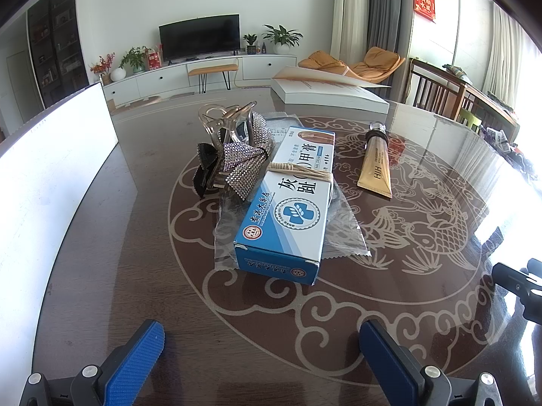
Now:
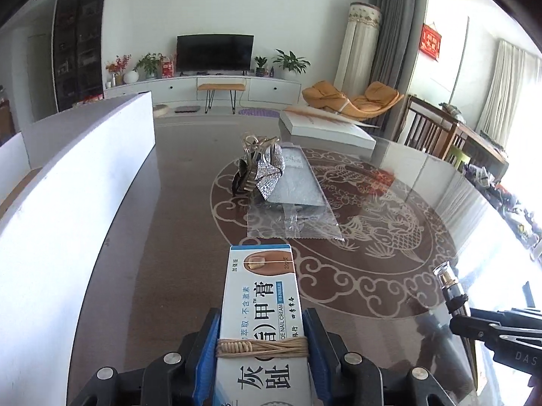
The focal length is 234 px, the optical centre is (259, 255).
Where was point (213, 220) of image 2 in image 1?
[169, 243]
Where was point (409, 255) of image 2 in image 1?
[458, 262]
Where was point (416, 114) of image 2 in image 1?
[420, 77]
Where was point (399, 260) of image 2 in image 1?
[448, 272]
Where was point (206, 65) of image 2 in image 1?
[195, 50]
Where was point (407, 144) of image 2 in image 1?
[415, 109]
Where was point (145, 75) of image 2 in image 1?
[132, 70]
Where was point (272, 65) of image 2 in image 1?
[263, 41]
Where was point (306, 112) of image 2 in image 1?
[301, 77]
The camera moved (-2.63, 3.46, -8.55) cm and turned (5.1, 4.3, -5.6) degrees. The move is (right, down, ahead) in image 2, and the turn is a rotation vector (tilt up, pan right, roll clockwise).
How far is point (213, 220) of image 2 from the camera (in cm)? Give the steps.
In image 1: (169, 243)
Lens distortion: too large to triangulate
Depth ~ 23.4 cm
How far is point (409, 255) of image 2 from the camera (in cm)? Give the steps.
In image 1: (458, 262)
Lens distortion: too large to triangulate
Depth ~ 23.8 cm
